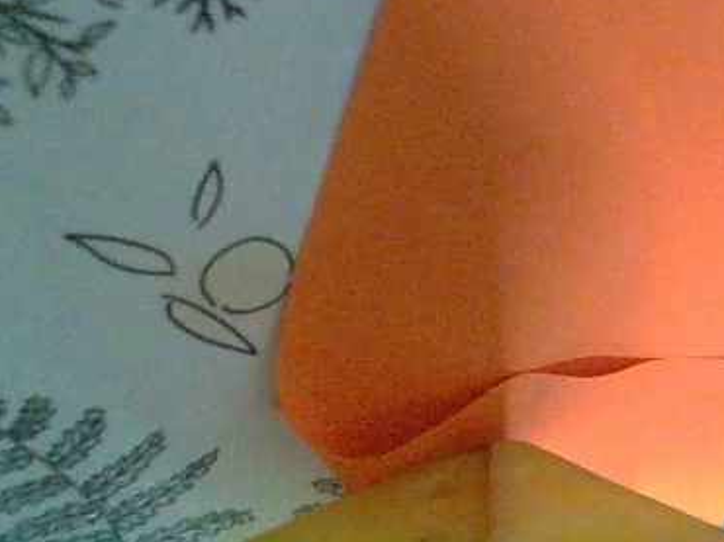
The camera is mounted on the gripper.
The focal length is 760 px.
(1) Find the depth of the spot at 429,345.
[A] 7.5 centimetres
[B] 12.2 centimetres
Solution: A
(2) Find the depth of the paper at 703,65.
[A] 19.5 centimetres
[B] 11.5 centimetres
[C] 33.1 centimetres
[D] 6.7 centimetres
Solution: D
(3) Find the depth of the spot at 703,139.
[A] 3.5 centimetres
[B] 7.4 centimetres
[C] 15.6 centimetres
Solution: B
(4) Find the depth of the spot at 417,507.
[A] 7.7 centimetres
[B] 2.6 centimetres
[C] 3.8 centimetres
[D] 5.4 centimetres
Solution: A
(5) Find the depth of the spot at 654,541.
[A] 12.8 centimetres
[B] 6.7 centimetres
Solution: B
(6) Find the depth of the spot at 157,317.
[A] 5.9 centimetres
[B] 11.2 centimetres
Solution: A
